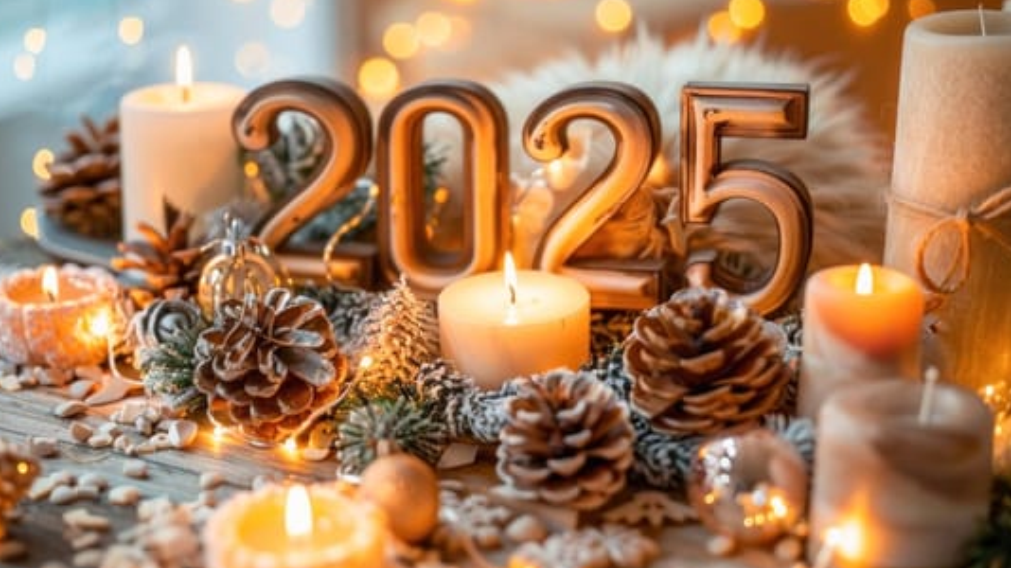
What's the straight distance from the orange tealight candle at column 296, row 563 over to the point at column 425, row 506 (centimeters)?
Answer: 8.2 cm
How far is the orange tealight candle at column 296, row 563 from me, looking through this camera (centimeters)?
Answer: 83.7 cm
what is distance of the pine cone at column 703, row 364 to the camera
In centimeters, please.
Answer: 94.2 cm
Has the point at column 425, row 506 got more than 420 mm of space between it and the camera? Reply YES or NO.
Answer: YES
